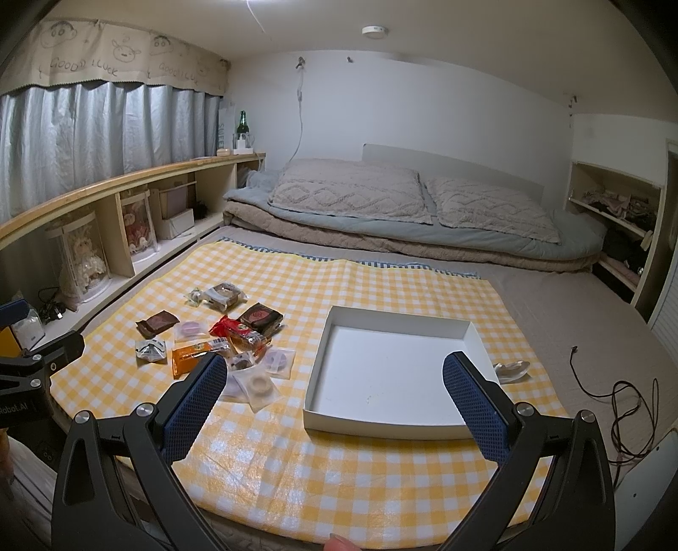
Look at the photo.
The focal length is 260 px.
Input: what is distance between the white box at <394, 373> and pixel <249, 286>
Output: 0.427 meters.
Input: what is distance between pixel <476, 335> and pixel <395, 136>
Output: 1.139 meters.
Input: what is distance between pixel <506, 283> and pixel <198, 98>
Output: 1.651 meters.
